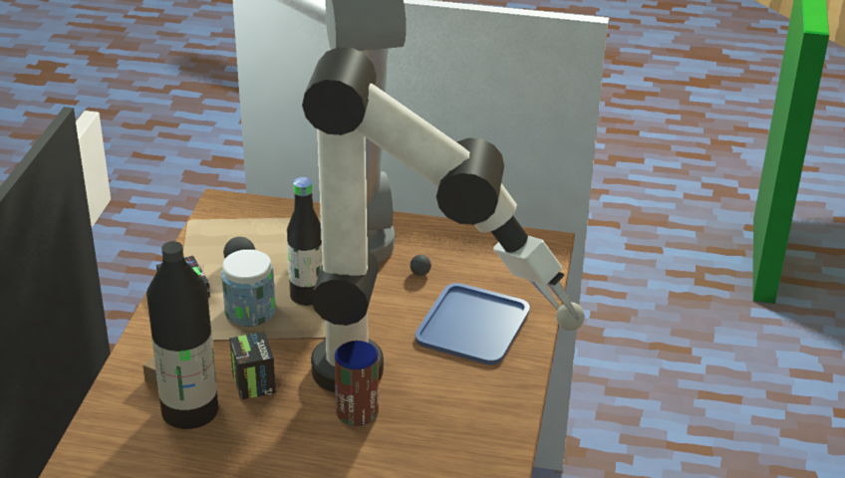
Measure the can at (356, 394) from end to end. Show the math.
Real span ≈ 13.3 cm
Opposite edges: (356, 341), (356, 425)
Span in the image = 425 - 341 = 84 px
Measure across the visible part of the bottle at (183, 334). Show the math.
Real span ≈ 8.6 cm
Opposite edges: (151, 337), (211, 332)
Span in the image = √((211 - 151)² + (337 - 332)²) = 60 px
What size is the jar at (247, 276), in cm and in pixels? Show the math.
Real span ≈ 12.5 cm
Opposite edges: (246, 250), (250, 325)
Span in the image = √((250 - 246)² + (325 - 250)²) = 75 px
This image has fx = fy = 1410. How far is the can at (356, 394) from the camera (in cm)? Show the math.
Depth = focal length × real span / span in the image = 1410 × 13.3 / 84 = 223.2 cm
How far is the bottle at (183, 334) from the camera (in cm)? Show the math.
Depth = focal length × real span / span in the image = 1410 × 8.6 / 60 = 202.1 cm
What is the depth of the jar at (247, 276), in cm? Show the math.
Depth = focal length × real span / span in the image = 1410 × 12.5 / 75 = 235.0 cm
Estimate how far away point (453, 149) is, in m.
1.988
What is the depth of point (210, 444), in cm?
212.8
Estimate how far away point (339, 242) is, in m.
2.077
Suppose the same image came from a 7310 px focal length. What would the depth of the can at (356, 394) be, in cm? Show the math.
Depth = focal length × real span / span in the image = 7310 × 13.3 / 84 = 1157.4 cm
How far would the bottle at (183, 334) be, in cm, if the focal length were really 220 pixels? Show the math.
Depth = focal length × real span / span in the image = 220 × 8.6 / 60 = 31.5 cm
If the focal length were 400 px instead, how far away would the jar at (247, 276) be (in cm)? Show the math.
Depth = focal length × real span / span in the image = 400 × 12.5 / 75 = 66.7 cm
